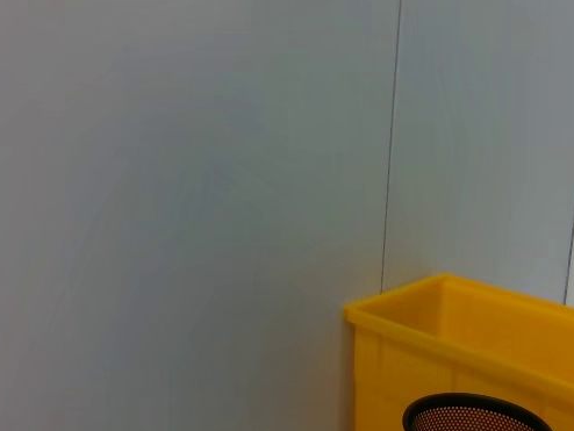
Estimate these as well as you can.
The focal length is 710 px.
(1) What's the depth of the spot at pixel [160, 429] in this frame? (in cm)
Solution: 42.3 cm
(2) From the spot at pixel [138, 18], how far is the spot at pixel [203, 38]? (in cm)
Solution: 4.4 cm
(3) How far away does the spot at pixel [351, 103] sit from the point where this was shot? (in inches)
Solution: 19.7 in
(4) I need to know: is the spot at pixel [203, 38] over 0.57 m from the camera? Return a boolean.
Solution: false
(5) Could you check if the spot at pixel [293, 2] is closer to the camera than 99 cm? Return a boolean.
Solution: true
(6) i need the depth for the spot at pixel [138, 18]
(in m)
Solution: 0.360 m
